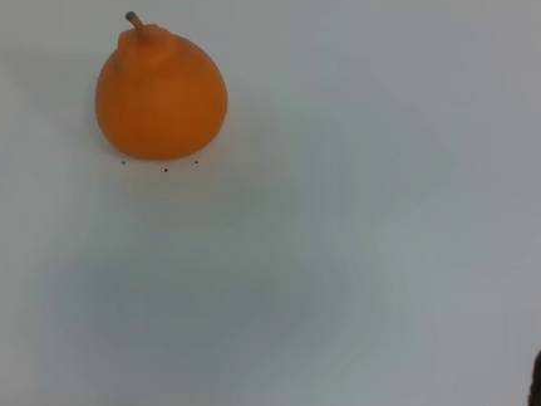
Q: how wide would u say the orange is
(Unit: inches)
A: 3
